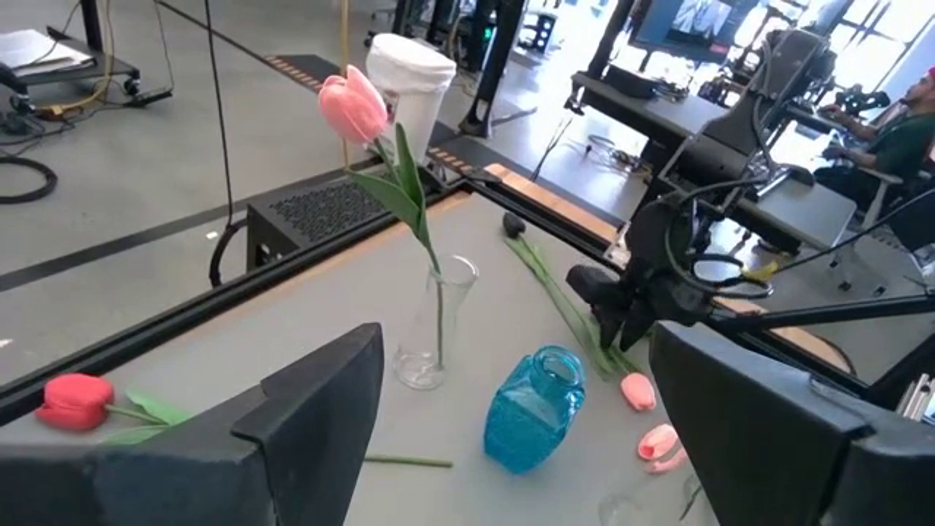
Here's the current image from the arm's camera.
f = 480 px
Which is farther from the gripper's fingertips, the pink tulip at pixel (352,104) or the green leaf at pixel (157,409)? The green leaf.
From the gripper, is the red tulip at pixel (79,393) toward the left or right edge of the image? Left.
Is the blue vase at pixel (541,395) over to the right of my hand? Yes.
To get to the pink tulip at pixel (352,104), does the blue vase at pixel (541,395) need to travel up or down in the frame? Up.
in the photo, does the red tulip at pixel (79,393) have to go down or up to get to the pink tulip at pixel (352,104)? Up.
